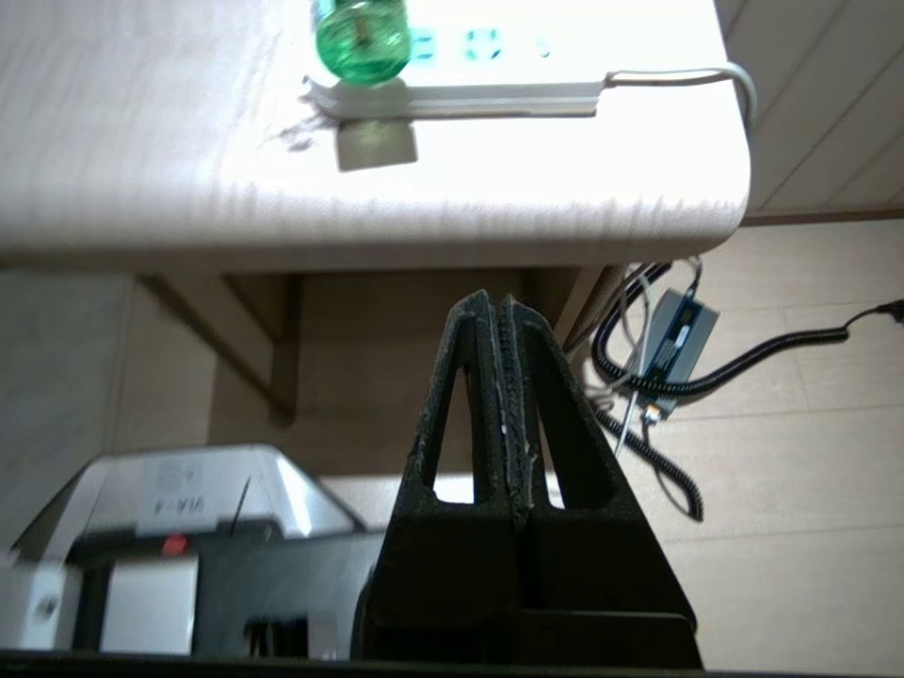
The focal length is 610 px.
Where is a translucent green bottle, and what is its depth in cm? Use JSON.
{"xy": [363, 36], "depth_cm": 28.8}
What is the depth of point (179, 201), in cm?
36.8
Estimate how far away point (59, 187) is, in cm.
36.7
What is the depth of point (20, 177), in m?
0.367
